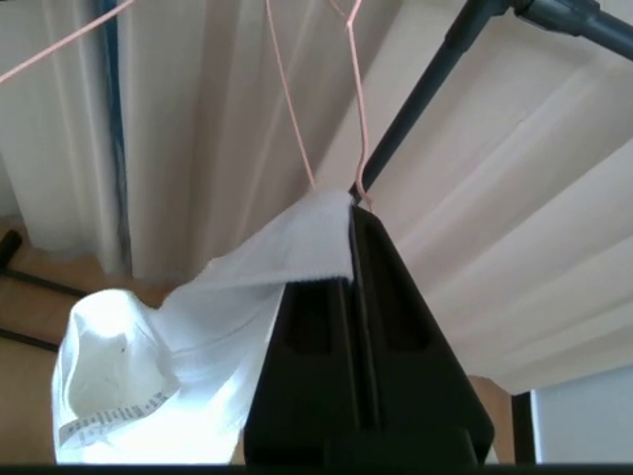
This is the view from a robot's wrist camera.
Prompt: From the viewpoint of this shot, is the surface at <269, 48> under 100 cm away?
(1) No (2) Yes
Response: (2)

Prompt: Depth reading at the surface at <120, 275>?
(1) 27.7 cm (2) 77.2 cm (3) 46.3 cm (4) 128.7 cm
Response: (4)

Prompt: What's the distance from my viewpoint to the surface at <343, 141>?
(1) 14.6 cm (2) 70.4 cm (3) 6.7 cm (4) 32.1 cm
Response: (2)

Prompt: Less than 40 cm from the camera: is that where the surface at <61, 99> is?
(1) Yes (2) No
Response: (2)

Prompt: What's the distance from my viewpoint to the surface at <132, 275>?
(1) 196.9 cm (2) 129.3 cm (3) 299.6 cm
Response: (2)

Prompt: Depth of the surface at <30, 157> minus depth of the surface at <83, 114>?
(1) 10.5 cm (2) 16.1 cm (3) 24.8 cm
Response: (2)

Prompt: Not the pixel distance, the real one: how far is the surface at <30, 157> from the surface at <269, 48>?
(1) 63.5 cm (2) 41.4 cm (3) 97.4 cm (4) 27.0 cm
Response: (1)

